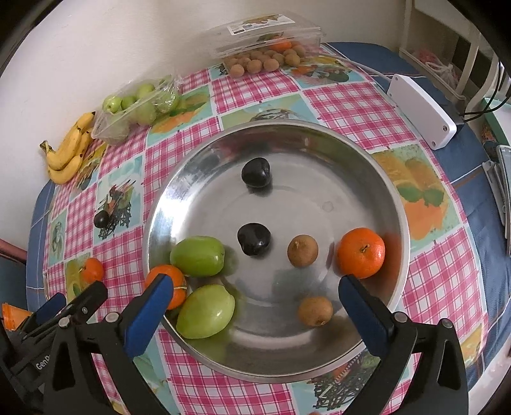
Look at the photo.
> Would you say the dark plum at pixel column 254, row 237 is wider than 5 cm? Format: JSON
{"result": false}
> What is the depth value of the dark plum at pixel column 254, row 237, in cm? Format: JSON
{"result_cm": 15.5}
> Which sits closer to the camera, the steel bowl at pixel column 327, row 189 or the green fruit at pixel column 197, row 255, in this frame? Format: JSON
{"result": "green fruit"}
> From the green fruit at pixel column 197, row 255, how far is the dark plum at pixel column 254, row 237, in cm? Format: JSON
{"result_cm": 4.8}
